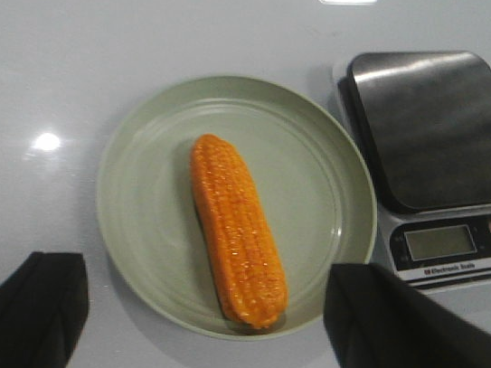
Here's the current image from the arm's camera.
(1) Set the gripper width for the corn at column 238, row 229: how wide is it? Report lengths in inches. Answer in a sentence.
Solution: Edge to edge, the corn at column 238, row 229 spans 1.7 in.
(2) Roughly how long would you say the corn at column 238, row 229 is? Report lengths in inches. Answer in a sentence.
Solution: From one end to the other, the corn at column 238, row 229 is roughly 5.2 in.
(3) What distance separates the corn at column 238, row 229 from the green plate at column 139, row 134? Report lengths in inches. Answer in a sentence.
Solution: Going straight from the corn at column 238, row 229 to the green plate at column 139, row 134 covers 4.1 in.
